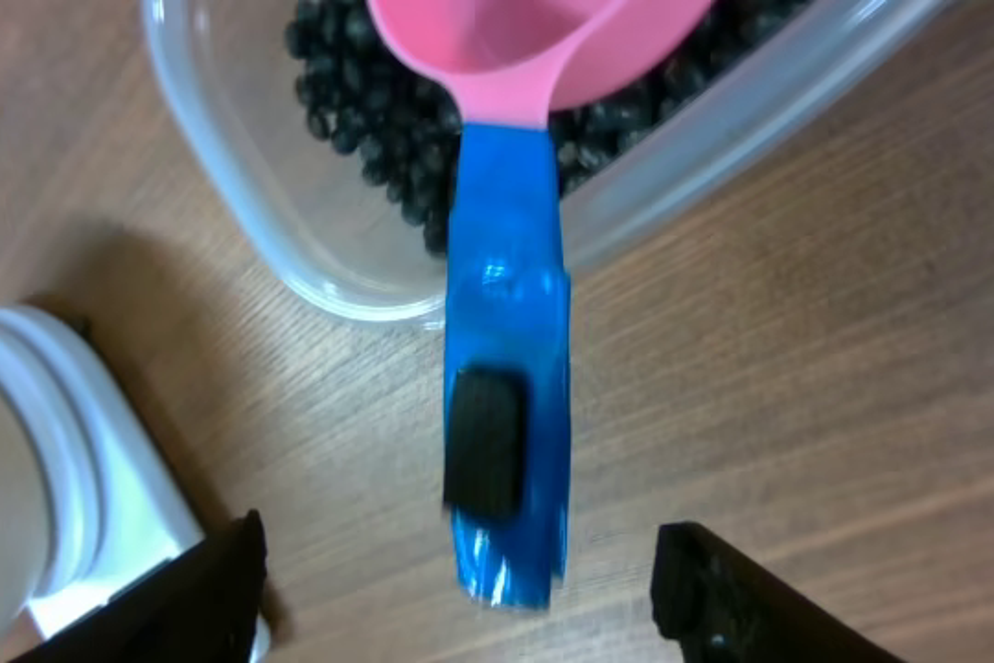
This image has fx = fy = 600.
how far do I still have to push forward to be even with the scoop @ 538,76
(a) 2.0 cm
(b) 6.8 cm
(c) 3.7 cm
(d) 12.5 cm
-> (c)
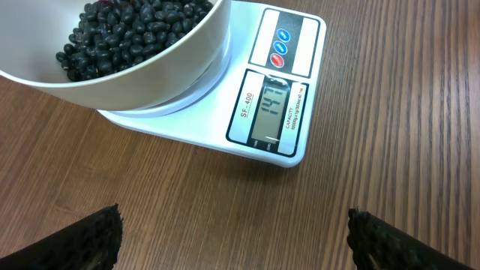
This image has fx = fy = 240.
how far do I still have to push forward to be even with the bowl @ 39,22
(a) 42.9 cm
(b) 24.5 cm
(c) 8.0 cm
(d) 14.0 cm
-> (d)
